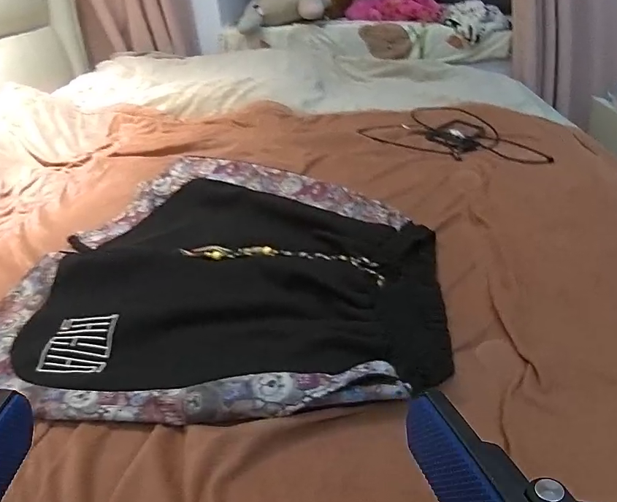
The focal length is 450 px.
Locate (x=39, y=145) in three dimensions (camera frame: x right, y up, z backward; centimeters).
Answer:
(-64.2, 27.0, -98.7)

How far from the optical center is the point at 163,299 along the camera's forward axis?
0.45 meters

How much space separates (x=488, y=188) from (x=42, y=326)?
65.5 centimetres

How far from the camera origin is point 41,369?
36.3cm

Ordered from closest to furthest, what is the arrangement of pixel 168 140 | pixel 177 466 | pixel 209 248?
pixel 177 466, pixel 209 248, pixel 168 140

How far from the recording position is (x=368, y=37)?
169.3cm

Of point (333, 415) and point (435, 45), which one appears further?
point (435, 45)

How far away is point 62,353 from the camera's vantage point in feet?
1.25

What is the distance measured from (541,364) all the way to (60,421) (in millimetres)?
423

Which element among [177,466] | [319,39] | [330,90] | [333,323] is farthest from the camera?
[319,39]

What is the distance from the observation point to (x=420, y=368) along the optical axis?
36.5 cm

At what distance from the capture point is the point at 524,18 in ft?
4.76

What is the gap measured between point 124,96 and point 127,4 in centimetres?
65.4

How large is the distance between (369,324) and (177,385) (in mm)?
171

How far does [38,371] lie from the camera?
361mm

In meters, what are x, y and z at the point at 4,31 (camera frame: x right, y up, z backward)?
(-1.051, 0.839, -1.303)

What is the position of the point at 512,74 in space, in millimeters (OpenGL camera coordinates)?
(815, 679, -1604)

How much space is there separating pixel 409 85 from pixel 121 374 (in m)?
1.25

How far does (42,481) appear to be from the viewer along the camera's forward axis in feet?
0.88

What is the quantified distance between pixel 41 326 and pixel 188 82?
1.01 meters

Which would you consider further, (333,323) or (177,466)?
(333,323)

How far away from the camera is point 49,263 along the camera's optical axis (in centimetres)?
53.0

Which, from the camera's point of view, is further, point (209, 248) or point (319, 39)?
point (319, 39)
